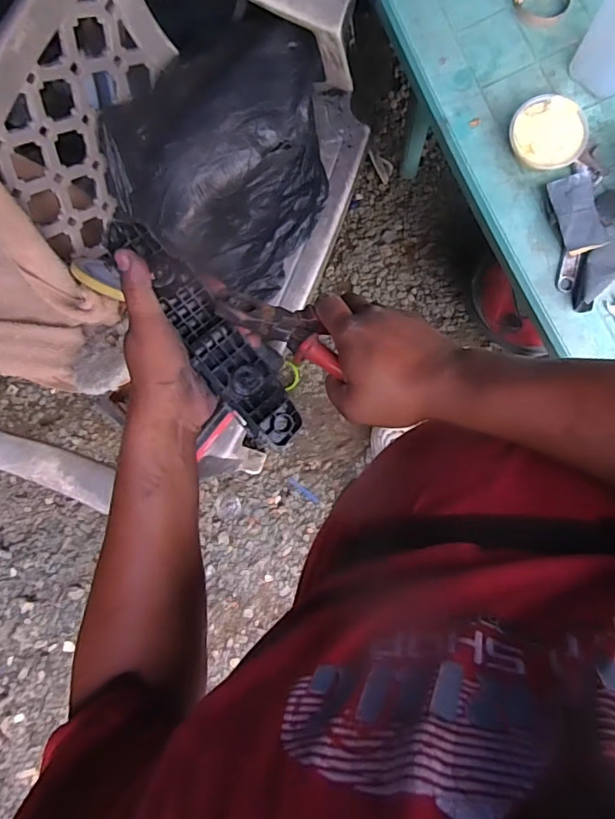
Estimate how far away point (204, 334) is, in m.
0.415
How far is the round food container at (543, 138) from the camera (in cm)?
79.0
